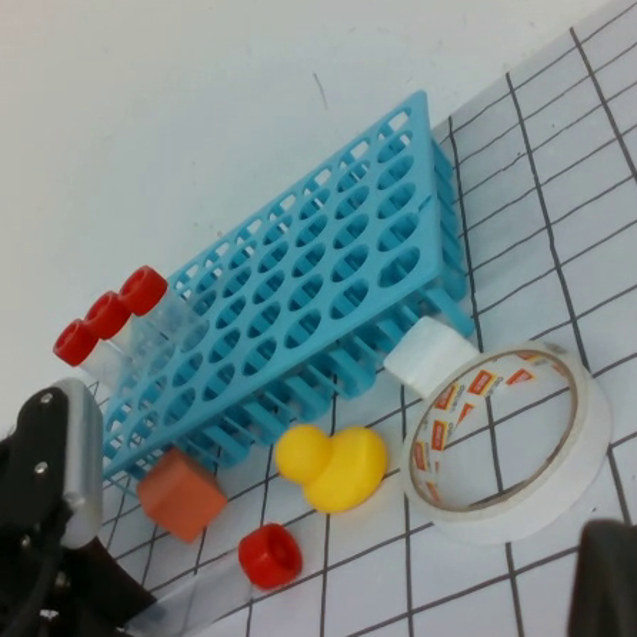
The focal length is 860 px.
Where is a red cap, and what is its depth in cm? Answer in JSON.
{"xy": [269, 550], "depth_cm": 39.6}
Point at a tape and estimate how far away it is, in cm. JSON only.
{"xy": [506, 517], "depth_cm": 32.6}
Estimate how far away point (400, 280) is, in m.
0.44
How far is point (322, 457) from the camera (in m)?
0.41
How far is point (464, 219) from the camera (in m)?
0.50
